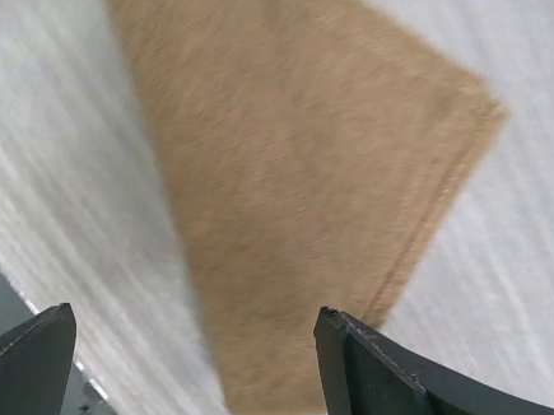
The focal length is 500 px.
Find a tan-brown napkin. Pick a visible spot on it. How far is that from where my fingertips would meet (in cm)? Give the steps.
Where the fingertips would meet: pixel (196, 322), depth ≈ 14.9 cm
Tan-brown napkin: pixel (319, 138), depth ≈ 22.1 cm
Forward = object depth - fingertip depth = 22.1 - 14.9 = 7.2 cm
Right of the fingertips ≈ 5.3 cm
Down from the fingertips ≈ -7.3 cm
Straight-line distance = sqrt(forward^2 + right^2 + down^2) = sqrt(7.2^2 + 5.3^2 + (-7.3)^2) = 11.5 cm
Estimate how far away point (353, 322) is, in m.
0.13
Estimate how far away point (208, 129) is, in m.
0.21
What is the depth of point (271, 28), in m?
0.21
